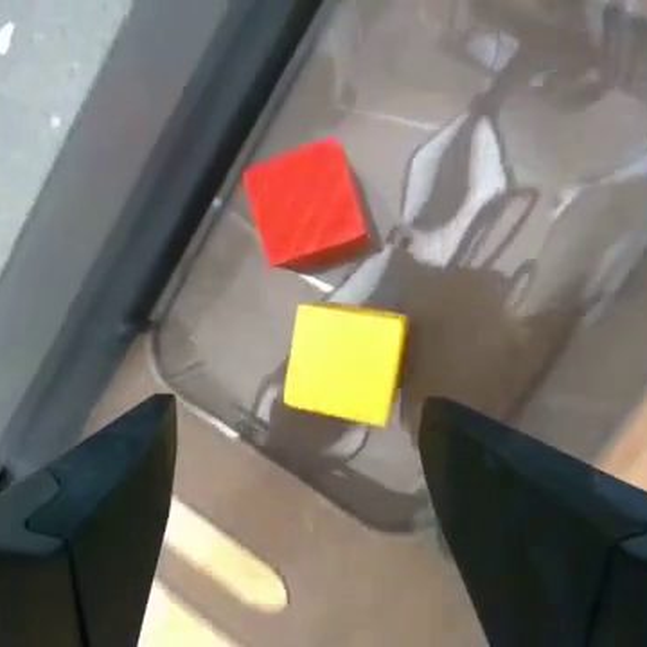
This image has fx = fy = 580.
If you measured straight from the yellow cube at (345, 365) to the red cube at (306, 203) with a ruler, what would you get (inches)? 1.8 inches
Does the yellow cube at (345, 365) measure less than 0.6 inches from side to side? no
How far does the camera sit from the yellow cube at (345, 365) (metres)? 0.162 metres
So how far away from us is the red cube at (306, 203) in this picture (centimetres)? 16.1 centimetres
